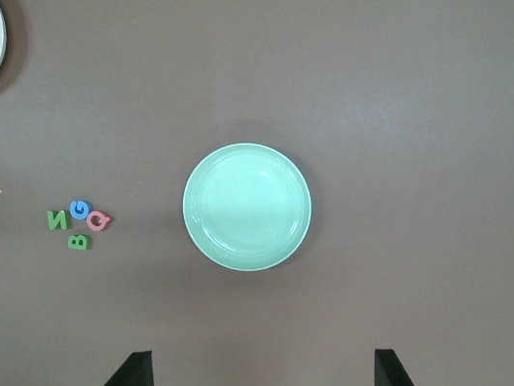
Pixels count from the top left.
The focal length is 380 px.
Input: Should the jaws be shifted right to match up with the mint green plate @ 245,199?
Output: No.
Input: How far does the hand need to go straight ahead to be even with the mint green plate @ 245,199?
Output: Still 17.4 in.
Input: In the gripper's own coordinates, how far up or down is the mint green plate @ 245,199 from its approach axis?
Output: Shift 1.6 in up.
